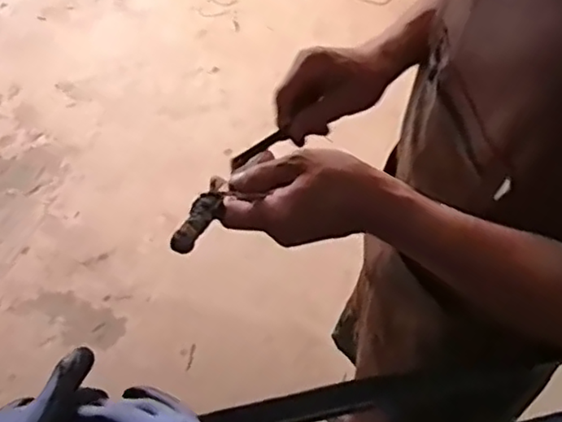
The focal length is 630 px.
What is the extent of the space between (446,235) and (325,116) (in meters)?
0.20

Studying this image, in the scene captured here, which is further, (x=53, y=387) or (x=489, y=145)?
(x=489, y=145)

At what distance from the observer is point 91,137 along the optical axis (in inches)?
85.34

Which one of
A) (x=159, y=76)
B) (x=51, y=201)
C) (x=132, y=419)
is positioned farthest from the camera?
(x=159, y=76)

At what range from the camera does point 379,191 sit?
49.5cm

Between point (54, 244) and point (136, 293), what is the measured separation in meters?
0.31

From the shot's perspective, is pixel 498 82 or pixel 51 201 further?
pixel 51 201

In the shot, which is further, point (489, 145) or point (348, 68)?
point (348, 68)

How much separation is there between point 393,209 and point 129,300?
1.37m

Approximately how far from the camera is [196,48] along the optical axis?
242.2 centimetres

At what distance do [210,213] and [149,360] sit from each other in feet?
4.14

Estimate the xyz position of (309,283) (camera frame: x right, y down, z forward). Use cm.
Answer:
(7.1, 18.3, 160.7)

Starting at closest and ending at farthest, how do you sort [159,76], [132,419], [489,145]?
[132,419] < [489,145] < [159,76]

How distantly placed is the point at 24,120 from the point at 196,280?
1.01m

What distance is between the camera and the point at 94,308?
5.956 feet

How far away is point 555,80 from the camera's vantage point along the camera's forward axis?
44.2cm

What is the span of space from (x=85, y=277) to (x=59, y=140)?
1.931ft

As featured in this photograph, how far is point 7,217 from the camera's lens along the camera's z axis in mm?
1973

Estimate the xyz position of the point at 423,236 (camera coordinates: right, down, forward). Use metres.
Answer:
(0.110, 0.020, 0.497)

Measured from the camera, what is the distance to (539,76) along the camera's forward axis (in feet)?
1.50

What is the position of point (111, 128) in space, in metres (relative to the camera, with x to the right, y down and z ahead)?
(-0.591, -0.285, 2.174)

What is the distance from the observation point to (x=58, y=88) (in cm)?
232.7

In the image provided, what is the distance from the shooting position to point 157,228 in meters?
1.88
